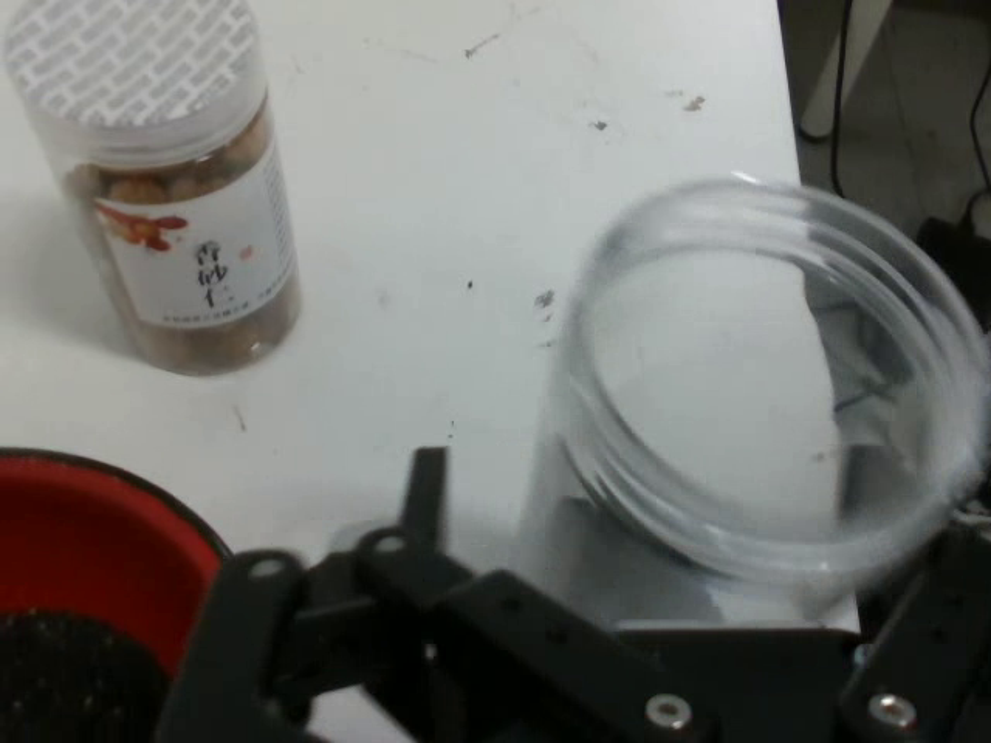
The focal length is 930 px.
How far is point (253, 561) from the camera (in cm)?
12.9
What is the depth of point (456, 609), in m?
0.12
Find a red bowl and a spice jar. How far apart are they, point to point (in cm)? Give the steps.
Red bowl: pixel (98, 545), depth ≈ 25.1 cm
Spice jar: pixel (146, 93), depth ≈ 23.6 cm
Gap across the image ≈ 11.7 cm
Depth gap = 25.1 − 23.6 = 1.5 cm
Straight-line distance = √(gap across the image² + depth gap²) = √(11.7² + 1.5²) = 11.8 cm
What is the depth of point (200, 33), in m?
0.25
